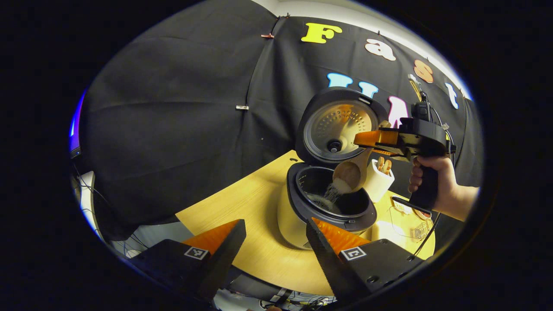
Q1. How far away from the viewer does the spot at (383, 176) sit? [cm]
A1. About 45.9 centimetres.

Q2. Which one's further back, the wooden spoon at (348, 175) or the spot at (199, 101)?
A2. Looks like the spot at (199, 101).

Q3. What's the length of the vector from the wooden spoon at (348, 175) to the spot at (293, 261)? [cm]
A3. Straight line: 26.6 centimetres.

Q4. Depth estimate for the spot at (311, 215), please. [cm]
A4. I'd say 23.0 centimetres.

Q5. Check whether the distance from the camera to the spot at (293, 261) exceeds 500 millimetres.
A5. No.

